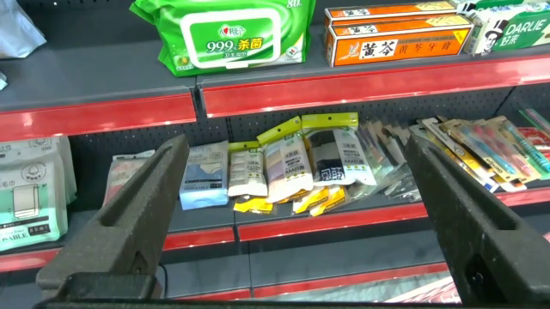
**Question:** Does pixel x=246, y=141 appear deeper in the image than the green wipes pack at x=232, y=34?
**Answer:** yes

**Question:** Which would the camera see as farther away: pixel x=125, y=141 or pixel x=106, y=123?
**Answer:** pixel x=125, y=141

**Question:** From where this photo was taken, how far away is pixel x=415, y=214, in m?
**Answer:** 0.699 m

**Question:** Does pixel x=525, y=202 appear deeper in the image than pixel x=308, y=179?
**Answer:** yes

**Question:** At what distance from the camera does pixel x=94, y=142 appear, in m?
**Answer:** 0.803 m

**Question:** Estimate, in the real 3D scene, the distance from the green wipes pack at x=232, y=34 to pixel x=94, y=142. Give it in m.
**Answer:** 0.668 m

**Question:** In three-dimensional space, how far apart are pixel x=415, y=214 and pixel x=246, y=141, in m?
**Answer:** 0.484 m

